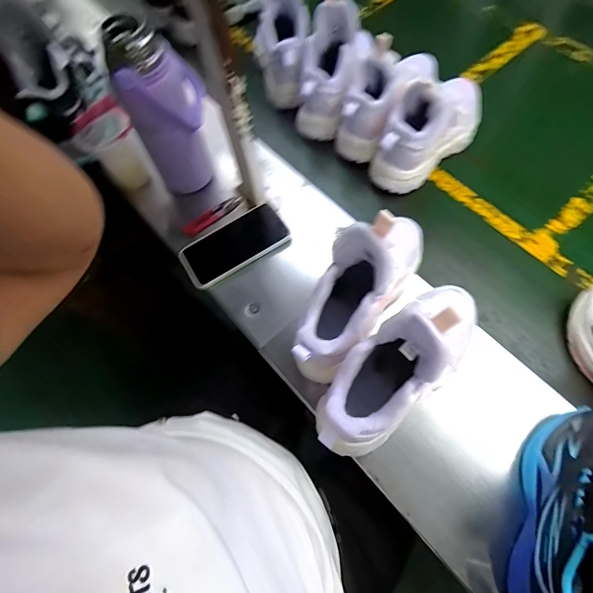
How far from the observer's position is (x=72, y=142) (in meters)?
0.59

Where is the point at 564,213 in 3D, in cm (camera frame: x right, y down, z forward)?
(42.5, -13.1, 56.1)

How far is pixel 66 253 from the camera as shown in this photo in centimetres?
19.2

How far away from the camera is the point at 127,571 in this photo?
0.16m

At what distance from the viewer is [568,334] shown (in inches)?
18.55

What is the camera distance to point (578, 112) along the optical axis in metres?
0.68

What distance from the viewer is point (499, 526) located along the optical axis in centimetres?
38.8

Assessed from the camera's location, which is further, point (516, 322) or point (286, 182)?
point (286, 182)

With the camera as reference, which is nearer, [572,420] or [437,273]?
[572,420]

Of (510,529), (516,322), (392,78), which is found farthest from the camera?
(392,78)

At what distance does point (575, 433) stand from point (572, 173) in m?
0.56

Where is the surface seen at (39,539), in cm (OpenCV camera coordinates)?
(-10.7, 10.1, 14.7)

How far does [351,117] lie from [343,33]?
15.1 cm

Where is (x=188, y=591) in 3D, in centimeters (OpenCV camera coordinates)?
(-5.0, 13.7, 16.4)

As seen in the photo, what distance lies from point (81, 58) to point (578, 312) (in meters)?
0.94

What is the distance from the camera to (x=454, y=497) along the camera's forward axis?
0.40 metres

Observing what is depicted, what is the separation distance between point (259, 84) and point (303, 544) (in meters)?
0.77

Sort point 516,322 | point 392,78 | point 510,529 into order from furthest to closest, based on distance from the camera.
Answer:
point 392,78 → point 516,322 → point 510,529

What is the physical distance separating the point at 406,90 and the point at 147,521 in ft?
1.91

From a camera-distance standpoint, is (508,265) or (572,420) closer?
(572,420)

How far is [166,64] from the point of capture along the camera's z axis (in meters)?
0.43

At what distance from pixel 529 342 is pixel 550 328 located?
38 mm

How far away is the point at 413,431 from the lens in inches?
16.99
